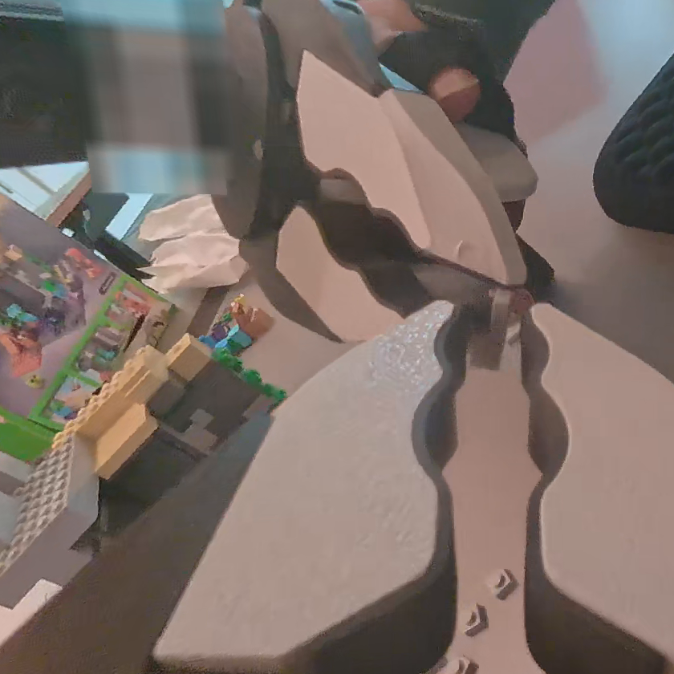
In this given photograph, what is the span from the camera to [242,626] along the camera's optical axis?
69 mm

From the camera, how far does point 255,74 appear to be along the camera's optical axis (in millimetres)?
207

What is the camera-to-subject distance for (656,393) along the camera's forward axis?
0.297 ft

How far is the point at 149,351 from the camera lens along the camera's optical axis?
34.3cm

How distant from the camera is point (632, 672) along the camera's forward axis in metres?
0.059

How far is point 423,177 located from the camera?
14.8cm

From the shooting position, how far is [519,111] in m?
0.459

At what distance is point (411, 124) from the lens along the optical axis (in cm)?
15.2

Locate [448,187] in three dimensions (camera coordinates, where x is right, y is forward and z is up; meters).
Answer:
(0.027, 0.145, 0.034)

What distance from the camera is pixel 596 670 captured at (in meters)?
0.063
